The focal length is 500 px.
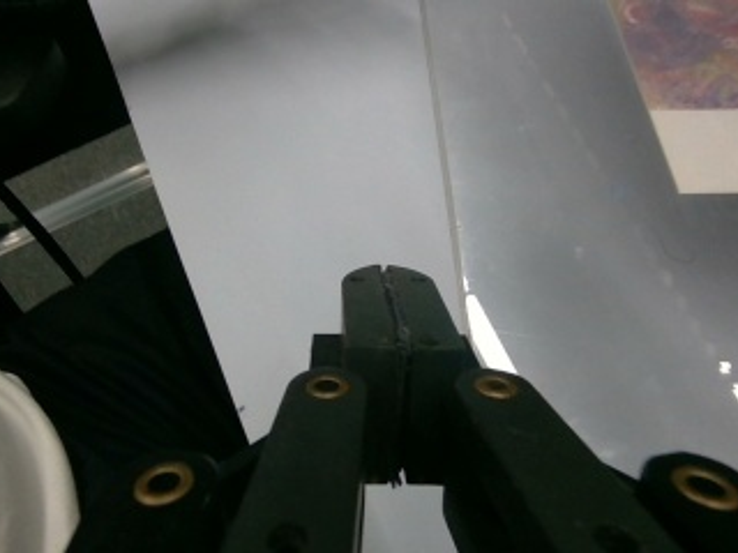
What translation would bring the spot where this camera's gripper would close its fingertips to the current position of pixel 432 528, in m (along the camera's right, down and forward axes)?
(0.014, 0.057, 0.015)

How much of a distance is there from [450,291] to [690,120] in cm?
12.0

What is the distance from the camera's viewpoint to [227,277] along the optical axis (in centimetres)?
18.8

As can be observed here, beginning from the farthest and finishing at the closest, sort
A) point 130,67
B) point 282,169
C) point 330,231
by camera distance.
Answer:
1. point 130,67
2. point 282,169
3. point 330,231

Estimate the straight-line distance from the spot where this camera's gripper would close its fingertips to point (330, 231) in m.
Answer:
0.09

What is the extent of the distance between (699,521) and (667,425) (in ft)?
0.31

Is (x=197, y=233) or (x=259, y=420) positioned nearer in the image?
(x=259, y=420)

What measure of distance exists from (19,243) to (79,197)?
0.18 meters

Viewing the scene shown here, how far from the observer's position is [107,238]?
117.5 centimetres

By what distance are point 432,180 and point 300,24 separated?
0.16 m

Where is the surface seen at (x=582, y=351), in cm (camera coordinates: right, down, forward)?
(6.2, 2.2, 15.0)

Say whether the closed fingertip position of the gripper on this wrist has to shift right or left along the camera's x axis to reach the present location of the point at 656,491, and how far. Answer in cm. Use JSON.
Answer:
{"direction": "right", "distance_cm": 2.9}

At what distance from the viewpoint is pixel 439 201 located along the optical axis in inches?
7.62

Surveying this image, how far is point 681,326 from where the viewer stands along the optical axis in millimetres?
150

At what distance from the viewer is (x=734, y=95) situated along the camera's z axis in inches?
8.01

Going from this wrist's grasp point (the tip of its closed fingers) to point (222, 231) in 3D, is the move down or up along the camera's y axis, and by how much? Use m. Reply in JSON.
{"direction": "up", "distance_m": 0.025}

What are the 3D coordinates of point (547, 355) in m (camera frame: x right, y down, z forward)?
(0.052, 0.023, 0.151)

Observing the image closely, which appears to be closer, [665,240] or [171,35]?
[665,240]

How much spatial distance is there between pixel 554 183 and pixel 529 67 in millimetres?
76

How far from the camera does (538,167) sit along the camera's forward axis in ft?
0.65

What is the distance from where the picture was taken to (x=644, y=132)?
0.653ft

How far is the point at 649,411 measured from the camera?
13.7 cm

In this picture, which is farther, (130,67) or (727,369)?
(130,67)

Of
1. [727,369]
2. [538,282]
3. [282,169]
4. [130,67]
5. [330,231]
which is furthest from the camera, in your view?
[130,67]

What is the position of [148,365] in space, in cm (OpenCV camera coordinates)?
(-12.8, 5.1, 28.3)

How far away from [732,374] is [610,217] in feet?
0.20

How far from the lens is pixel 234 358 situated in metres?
0.17
